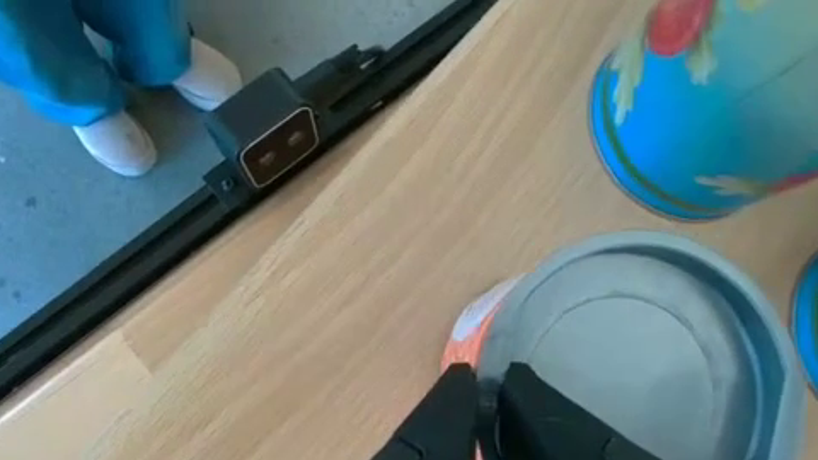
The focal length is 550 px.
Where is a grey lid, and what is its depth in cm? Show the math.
Pixel: (643, 326)
Edge pixels: (520, 282), (801, 409)
Apparent size = sqrt((801 - 520)^2 + (409 - 282)^2) = 308 px
Physical size ≈ 5.7 cm
Depth = focal length * physical size / apparent size = 550 * 5.7 / 308 = 10.2 cm
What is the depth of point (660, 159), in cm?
15.5
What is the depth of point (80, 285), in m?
0.280
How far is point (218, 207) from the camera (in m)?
0.293
